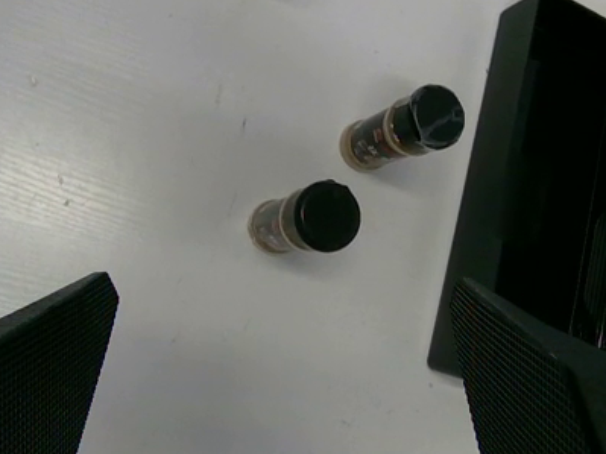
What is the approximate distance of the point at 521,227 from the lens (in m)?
0.471

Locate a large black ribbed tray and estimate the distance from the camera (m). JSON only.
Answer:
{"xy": [503, 182], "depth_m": 0.440}

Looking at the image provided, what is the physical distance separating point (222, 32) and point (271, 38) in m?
0.036

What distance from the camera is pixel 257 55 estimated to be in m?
0.430

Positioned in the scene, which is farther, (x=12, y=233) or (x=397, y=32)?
(x=397, y=32)

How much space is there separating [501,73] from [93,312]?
16.72 inches

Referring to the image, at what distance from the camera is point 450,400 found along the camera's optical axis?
1.547ft

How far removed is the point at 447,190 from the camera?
48.0 centimetres

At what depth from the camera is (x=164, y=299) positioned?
39.9cm

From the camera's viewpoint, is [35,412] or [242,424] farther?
[242,424]

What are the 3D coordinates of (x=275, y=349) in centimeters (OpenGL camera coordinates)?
(-1.9, -8.7, -42.4)

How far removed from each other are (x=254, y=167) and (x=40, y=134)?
0.143 metres

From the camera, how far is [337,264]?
0.443 m

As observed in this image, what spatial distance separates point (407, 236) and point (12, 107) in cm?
29.3

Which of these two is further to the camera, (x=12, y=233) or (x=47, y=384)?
(x=12, y=233)

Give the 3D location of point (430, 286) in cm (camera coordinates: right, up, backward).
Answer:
(10.1, -4.7, -47.0)

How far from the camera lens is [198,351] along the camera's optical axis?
1.328 feet

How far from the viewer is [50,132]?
380mm
